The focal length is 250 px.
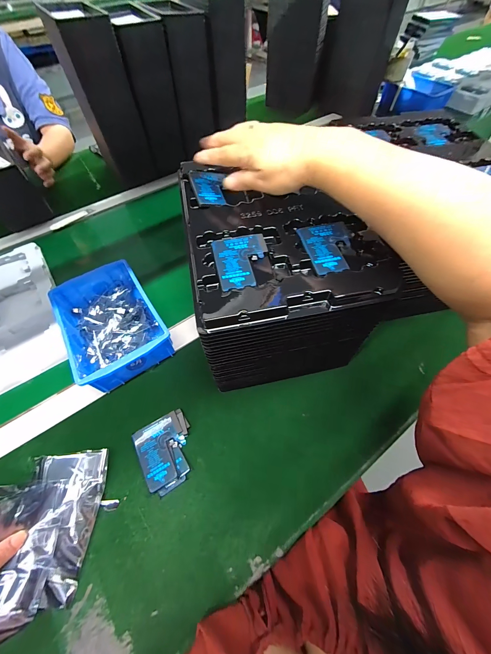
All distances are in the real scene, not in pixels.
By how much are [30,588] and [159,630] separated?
14.1 cm

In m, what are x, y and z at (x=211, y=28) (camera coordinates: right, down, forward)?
(-0.076, -0.672, 0.568)

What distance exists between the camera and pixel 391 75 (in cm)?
83.7

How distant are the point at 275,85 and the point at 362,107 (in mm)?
317

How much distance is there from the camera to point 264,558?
279 millimetres

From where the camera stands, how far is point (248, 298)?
275mm

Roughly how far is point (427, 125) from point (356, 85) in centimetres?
62.7

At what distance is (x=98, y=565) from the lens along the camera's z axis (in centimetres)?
28.3

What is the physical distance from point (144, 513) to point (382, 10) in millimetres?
1235

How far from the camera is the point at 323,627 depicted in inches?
7.70

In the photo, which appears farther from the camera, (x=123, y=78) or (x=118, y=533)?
(x=123, y=78)

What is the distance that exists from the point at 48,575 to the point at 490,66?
6.551ft

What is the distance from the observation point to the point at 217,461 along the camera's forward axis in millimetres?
332

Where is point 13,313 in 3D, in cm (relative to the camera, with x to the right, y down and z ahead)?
(-42.6, -2.5, 46.4)

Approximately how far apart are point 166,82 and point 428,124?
0.56 m

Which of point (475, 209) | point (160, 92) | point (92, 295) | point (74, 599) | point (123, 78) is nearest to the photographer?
point (475, 209)

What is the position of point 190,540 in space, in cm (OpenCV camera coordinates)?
(-6.3, 24.4, 28.8)

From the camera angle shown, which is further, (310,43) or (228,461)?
(310,43)

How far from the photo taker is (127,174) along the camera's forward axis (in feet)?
2.12

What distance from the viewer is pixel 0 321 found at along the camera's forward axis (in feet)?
1.49

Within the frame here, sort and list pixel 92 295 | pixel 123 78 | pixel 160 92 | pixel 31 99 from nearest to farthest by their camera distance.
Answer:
pixel 92 295, pixel 123 78, pixel 160 92, pixel 31 99

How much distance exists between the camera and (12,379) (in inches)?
15.57

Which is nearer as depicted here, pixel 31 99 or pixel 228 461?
pixel 228 461
